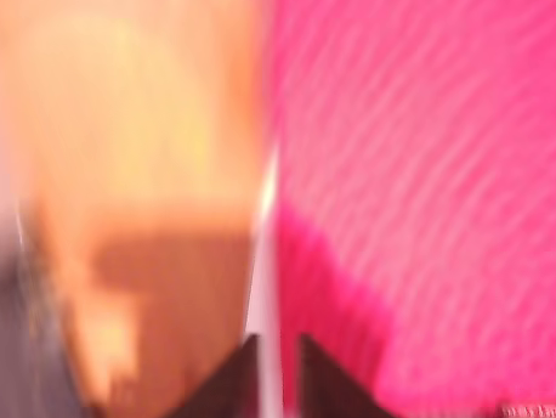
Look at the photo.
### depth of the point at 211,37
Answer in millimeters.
around 257 millimeters

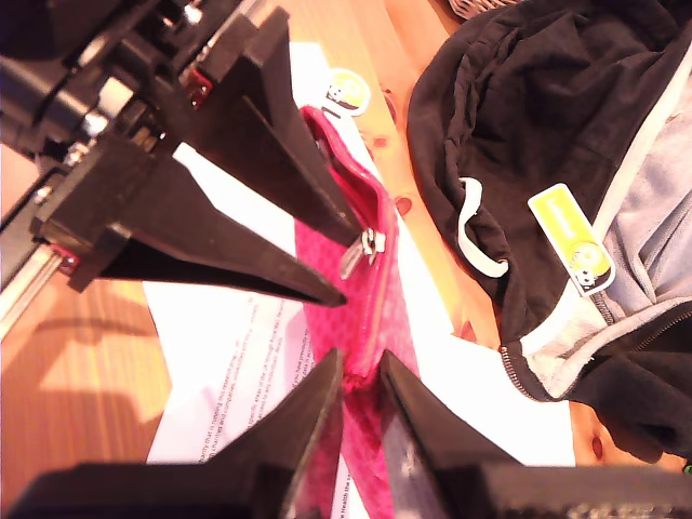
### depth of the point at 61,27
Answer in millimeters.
around 117 millimeters

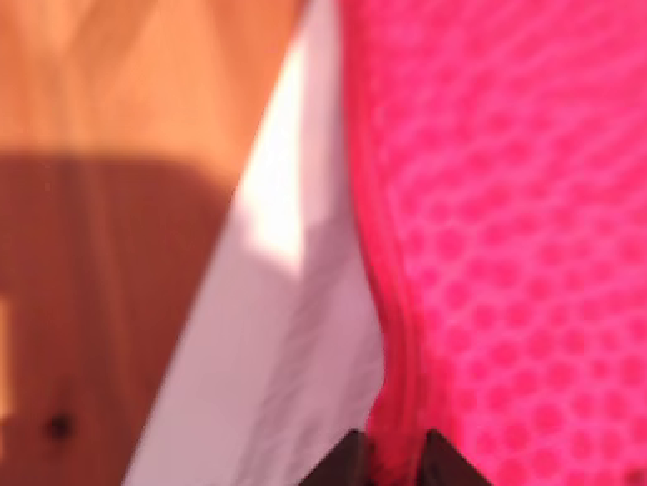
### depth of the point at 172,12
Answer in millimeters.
around 222 millimeters

